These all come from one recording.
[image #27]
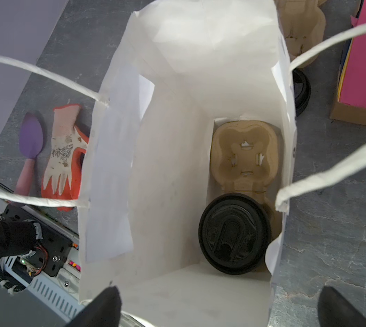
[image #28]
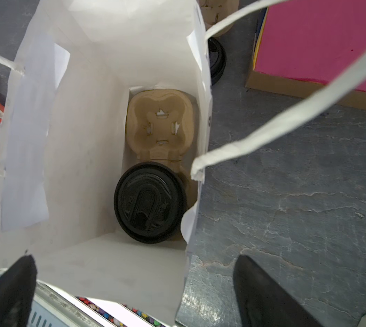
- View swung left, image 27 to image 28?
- no
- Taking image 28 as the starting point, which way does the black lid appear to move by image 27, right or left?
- right
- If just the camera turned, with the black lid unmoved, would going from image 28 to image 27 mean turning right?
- no
